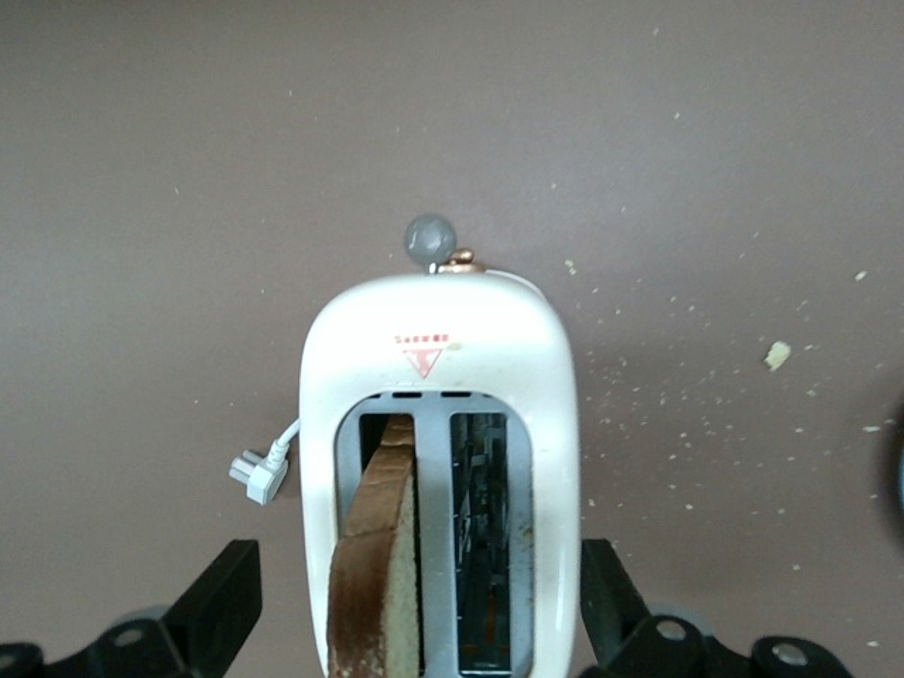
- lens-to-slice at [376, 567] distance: 0.189 m
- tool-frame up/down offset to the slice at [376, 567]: 0.017 m down
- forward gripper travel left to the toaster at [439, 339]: 0.077 m
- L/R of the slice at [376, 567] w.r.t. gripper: left
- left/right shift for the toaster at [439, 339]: 0.003 m right
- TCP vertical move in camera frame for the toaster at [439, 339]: up
